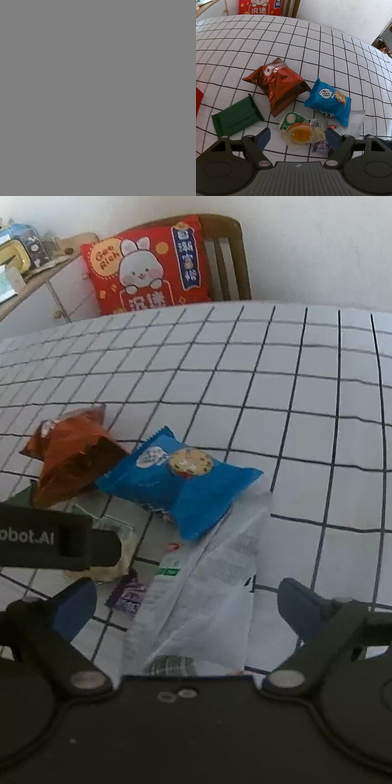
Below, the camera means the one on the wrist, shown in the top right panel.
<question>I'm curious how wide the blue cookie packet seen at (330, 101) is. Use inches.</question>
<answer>About 1.9 in.</answer>
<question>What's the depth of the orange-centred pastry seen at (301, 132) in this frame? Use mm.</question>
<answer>About 158 mm from the camera.</answer>
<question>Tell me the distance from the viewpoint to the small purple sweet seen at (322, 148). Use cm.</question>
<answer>I'd estimate 17.5 cm.</answer>
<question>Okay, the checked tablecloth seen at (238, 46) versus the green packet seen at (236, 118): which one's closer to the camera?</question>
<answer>The nearer one is the green packet.</answer>
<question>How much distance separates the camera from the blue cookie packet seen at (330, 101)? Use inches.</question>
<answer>Approximately 6.9 in.</answer>
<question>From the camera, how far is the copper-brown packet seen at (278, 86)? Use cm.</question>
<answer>Around 15.9 cm.</answer>
